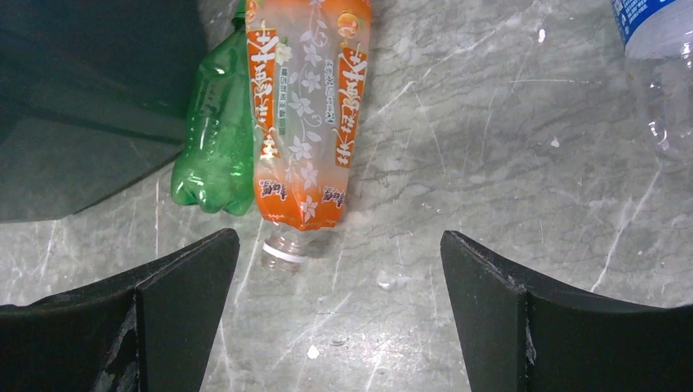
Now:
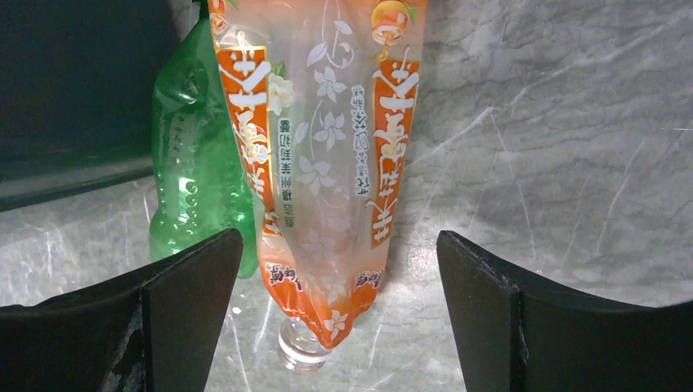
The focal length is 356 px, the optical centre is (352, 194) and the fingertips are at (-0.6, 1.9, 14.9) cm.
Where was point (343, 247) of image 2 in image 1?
[316, 151]
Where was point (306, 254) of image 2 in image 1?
[291, 153]
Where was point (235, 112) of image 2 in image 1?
[254, 65]
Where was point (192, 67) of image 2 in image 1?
[227, 52]
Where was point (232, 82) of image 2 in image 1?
[254, 48]
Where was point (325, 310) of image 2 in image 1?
[301, 195]
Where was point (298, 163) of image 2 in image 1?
[291, 95]
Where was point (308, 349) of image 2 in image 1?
[287, 248]
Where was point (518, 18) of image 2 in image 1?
[423, 31]
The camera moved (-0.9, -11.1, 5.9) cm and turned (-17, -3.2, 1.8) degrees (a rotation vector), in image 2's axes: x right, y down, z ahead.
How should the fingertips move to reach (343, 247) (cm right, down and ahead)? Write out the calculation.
Same point in image 1: (316, 151)
Lens distortion: small
Without the rotation = (316, 151) rotated by (17, 3.2, -1.8) degrees = (331, 38)
Disparity in y = 38 − 247 = -209 px
Pixels from centre = 38 − 194 = -156 px
Depth = (focal length × move down − pixels from centre × move ahead) ÷ disparity = (356 × (-11.1) − (-156) × 5.9) ÷ (-209) = (-3951.6 − (-920.4)) ÷ (-209) = -3031.2 ÷ (-209) = 14.5 cm
Right of the camera = (x − centre x) × depth ÷ focal length = (343 − 352) × 14.5 ÷ 356 = -0.4 cm
Down from the camera = (y − centre y) × depth ÷ focal length = (247 − 194) × 14.5 ÷ 356 = 2.2 cm
Offset = (right, down, depth) − fingertips = (-0.4, 2.2, 14.5) − (-0.6, 1.9, 14.9) = (0.2, 0.3, -0.4) cm
Is that point where the fingertips would close? yes
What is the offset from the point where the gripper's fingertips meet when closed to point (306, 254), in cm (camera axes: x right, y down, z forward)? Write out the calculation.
Same point in image 1: (291, 153)
Lens distortion: small
Without the rotation = (291, 153) rotated by (17, 3.2, -1.8) degrees = (304, 41)
Disparity in y = 41 − 254 = -213 px
Pixels from centre = 41 − 194 = -153 px
Depth = (focal length × move down − pixels from centre × move ahead) ÷ disparity = (356 × (-11.1) − (-153) × 5.9) ÷ (-213) = (-3951.6 − (-902.7)) ÷ (-213) = -3048.9 ÷ (-213) = 14.3 cm
Right of the camera = (x − centre x) × depth ÷ focal length = (306 − 352) × 14.3 ÷ 356 = -1.8 cm
Down from the camera = (y − centre y) × depth ÷ focal length = (254 − 194) × 14.3 ÷ 356 = 2.4 cm
Offset = (right, down, depth) − fingertips = (-1.8, 2.4, 14.3) − (-0.6, 1.9, 14.9) = (-1.2, 0.5, -0.6) cm
Is that point where the fingertips would close? yes
